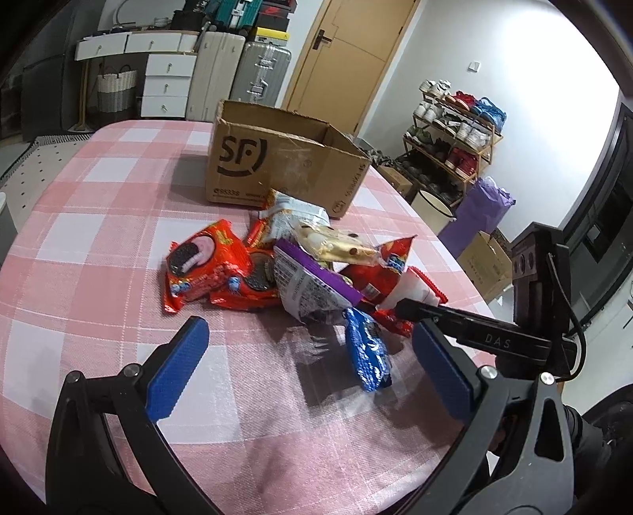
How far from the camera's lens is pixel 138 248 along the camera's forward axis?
0.205m

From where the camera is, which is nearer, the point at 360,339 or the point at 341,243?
the point at 360,339

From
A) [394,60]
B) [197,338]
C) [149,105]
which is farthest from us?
[394,60]

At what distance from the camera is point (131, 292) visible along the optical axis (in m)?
0.171

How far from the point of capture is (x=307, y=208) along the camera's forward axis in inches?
10.20

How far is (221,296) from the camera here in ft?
0.623

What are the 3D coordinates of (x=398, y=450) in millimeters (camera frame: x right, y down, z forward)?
(75, 173, 146)

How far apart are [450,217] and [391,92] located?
6.209ft

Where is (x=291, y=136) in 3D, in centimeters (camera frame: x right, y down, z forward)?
(-2.2, -12.8, 25.5)

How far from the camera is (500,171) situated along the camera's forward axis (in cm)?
128.8

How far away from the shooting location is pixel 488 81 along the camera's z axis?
1196 millimetres

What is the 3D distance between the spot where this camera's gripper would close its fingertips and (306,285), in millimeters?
50

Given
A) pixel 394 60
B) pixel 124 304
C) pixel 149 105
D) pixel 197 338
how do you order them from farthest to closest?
pixel 394 60 → pixel 149 105 → pixel 124 304 → pixel 197 338

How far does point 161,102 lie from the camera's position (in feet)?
4.162

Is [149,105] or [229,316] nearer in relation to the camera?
[229,316]

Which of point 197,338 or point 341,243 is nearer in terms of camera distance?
point 197,338

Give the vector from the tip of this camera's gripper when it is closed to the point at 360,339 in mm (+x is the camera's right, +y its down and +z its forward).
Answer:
(35, 30, 33)

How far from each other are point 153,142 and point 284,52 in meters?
1.530

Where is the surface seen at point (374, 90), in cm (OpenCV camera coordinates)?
(70.5, -177.4, 225.7)

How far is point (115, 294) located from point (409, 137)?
6.574 feet

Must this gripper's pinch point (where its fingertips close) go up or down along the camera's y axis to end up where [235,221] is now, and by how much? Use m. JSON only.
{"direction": "up", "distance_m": 0.069}

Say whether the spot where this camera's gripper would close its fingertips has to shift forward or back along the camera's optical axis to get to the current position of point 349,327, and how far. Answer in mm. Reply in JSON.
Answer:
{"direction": "forward", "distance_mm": 36}

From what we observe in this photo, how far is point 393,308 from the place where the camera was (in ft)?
0.719

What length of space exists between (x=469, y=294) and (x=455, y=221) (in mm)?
1250

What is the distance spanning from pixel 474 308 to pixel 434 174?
1.599 m

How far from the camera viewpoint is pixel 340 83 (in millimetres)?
2104

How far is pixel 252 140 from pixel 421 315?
0.245 m
